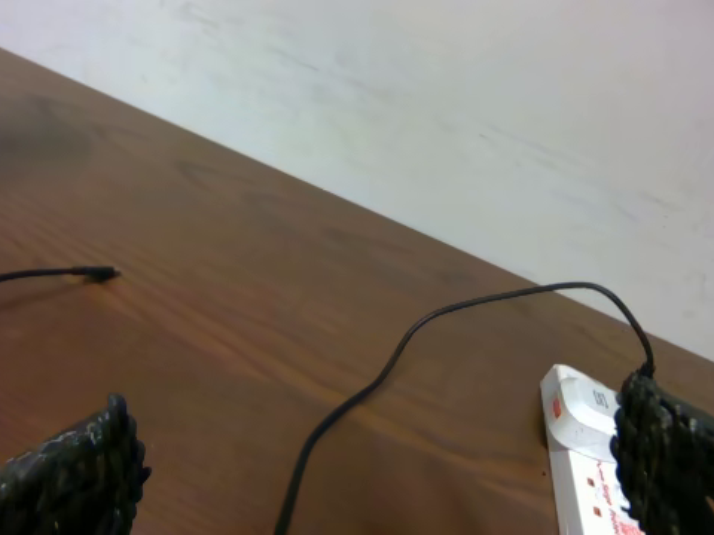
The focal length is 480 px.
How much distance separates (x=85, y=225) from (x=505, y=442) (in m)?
0.380

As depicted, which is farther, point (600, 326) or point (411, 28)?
point (600, 326)

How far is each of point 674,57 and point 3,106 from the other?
0.717m

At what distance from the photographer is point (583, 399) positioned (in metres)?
0.329

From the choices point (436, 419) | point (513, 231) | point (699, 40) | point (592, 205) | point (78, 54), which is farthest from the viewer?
point (78, 54)

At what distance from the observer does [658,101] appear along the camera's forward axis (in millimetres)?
494

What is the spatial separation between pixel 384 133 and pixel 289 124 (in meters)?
0.123

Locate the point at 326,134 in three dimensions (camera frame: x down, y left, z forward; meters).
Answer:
(-0.166, 0.038, 0.602)

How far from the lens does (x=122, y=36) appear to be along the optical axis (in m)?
0.619

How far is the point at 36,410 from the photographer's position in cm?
25.9

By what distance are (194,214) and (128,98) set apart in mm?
289

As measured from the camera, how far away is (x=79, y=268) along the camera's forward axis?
1.171 feet

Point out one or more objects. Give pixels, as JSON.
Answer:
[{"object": "charger cable", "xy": [406, 336]}]

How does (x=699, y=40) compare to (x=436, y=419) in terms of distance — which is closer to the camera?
(x=436, y=419)

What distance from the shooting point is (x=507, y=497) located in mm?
310

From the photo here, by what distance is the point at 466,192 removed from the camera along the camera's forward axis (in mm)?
587

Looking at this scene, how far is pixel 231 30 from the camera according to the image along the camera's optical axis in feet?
1.900

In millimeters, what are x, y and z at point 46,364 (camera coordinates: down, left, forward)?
(57, 181, 284)
